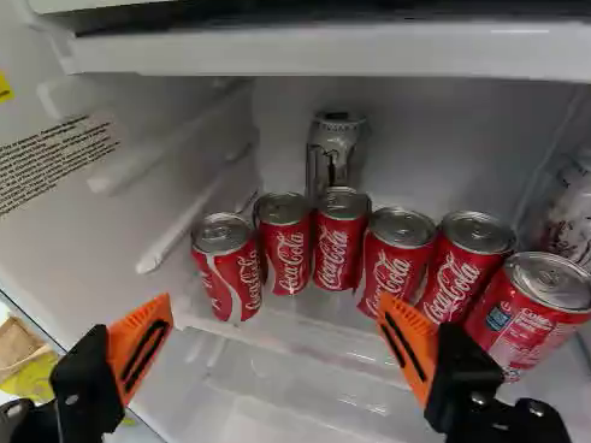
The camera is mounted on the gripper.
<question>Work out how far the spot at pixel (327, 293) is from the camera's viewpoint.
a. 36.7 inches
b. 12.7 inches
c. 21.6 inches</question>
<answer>b</answer>
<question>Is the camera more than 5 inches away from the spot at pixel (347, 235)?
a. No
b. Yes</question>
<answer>b</answer>
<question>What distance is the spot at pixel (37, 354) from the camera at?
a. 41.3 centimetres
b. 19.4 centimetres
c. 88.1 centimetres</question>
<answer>a</answer>
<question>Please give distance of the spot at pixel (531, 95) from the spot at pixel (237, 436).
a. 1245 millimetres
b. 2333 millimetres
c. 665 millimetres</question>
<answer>c</answer>
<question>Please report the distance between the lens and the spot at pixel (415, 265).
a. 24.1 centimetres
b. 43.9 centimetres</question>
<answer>a</answer>
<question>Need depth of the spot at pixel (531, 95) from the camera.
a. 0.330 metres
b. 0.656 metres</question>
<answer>a</answer>
